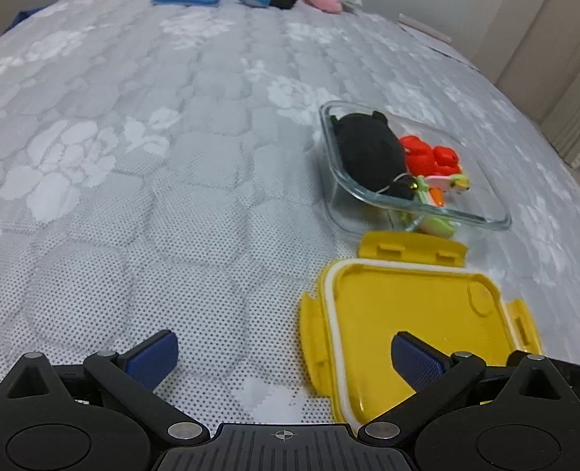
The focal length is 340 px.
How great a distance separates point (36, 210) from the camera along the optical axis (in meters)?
0.193

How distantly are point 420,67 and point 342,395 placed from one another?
2.569 ft

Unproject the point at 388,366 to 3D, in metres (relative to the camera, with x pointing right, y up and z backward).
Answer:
(0.065, -0.085, -0.201)

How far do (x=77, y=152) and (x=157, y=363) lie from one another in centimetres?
21.5

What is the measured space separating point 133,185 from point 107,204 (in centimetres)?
2.6

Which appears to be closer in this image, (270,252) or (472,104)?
(270,252)

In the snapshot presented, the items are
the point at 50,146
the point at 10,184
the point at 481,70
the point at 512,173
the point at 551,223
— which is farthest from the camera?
the point at 481,70

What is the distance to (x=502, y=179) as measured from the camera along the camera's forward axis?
1.461 ft

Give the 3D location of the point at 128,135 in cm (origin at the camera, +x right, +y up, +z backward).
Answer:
(-14.3, 9.1, -26.7)

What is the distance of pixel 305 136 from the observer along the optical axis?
339mm

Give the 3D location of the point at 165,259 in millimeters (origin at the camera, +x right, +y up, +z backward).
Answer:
(-81, -15, -207)

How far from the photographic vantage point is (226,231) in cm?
23.4

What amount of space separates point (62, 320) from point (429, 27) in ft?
4.888

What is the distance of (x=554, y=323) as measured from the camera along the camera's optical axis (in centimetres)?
28.5

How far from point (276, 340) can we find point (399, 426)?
0.455 feet

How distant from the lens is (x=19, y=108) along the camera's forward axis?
0.251 metres

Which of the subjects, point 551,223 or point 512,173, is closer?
point 551,223

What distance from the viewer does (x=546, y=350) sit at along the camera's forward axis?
256 mm

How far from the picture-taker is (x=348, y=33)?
699mm

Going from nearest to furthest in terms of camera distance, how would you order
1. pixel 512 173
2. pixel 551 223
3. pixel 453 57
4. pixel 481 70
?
pixel 551 223
pixel 512 173
pixel 453 57
pixel 481 70

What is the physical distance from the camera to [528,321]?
0.246 m

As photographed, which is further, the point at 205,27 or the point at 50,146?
the point at 205,27

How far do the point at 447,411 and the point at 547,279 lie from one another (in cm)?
38.6
